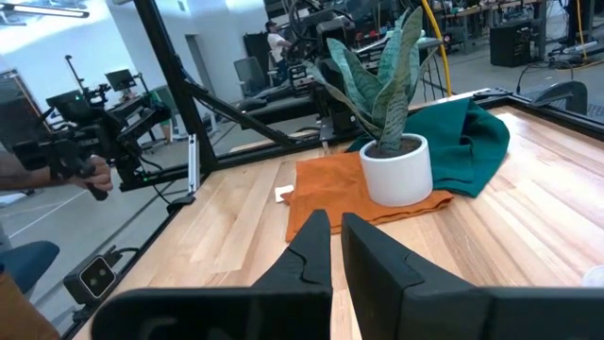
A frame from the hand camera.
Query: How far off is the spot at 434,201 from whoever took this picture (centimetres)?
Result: 41.1 centimetres
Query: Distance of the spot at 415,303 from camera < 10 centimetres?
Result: yes
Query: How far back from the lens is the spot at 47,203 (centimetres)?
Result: 408.6 centimetres
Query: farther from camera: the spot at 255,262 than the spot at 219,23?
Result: no
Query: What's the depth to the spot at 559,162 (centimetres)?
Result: 42.5 centimetres
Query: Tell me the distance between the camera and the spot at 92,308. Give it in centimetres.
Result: 40.1 centimetres
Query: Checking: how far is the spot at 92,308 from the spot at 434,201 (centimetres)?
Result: 47.9 centimetres
